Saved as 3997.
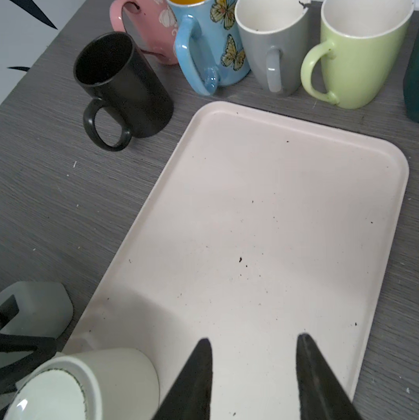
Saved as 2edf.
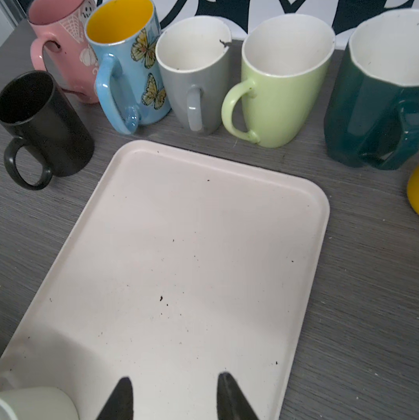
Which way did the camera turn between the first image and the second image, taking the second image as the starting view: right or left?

Left

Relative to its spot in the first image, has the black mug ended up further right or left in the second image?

Left

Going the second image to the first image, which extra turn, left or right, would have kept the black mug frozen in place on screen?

Right

